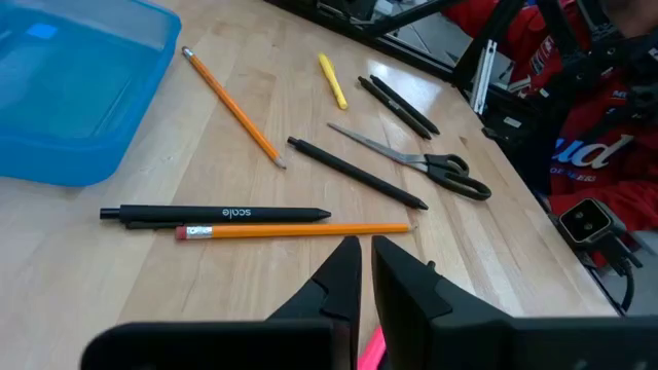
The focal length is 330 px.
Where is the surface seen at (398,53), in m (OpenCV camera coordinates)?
(0.125, -0.251, 0.623)

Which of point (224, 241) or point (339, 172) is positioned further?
point (339, 172)

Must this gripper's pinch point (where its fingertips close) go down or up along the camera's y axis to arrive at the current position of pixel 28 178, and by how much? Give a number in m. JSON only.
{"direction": "up", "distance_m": 0.024}

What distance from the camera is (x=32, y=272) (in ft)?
0.473

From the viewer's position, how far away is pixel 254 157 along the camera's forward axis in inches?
10.55

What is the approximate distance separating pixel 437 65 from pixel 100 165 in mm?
622

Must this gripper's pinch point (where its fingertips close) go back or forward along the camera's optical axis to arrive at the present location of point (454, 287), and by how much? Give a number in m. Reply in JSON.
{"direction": "back", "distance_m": 0.040}

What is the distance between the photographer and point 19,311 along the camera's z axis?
0.134m

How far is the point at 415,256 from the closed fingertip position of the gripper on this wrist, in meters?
0.167

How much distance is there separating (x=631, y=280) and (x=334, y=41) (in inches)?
19.88

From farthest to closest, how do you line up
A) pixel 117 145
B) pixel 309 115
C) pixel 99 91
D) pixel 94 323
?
pixel 309 115 > pixel 99 91 > pixel 117 145 > pixel 94 323

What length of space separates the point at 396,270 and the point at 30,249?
0.562 feet

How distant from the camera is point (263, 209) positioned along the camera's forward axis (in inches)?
8.83

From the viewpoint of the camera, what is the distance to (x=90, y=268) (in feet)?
0.511

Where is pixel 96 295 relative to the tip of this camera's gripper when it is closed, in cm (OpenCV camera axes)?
(-11.7, 3.0, 4.0)

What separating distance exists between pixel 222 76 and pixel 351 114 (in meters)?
0.146

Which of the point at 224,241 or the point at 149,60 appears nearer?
the point at 224,241

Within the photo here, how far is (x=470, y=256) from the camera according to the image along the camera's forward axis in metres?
0.292

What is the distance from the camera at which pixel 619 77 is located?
0.562 meters

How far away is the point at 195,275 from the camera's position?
0.175m

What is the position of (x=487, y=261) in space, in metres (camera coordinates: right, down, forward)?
(0.140, 0.066, 0.297)

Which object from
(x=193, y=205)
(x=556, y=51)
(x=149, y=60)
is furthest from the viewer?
(x=556, y=51)

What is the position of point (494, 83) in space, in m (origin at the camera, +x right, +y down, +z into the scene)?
(0.335, -0.215, 0.684)

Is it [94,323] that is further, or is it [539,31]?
[539,31]

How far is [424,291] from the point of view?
6.8cm

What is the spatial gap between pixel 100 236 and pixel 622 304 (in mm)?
471

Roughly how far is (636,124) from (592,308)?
384 mm
